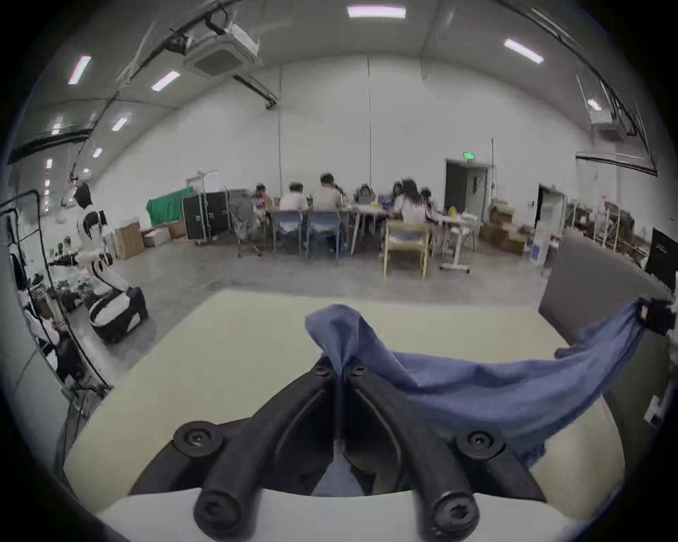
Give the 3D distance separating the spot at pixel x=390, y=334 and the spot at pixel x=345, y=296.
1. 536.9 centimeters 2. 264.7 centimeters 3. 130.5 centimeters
3
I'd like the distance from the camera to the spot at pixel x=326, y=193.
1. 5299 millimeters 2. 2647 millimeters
2
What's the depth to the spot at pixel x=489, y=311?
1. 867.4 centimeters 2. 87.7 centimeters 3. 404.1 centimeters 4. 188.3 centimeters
2
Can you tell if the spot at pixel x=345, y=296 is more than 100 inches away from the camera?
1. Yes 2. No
2
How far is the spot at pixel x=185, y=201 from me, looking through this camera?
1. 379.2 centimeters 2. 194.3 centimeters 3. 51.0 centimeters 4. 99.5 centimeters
1
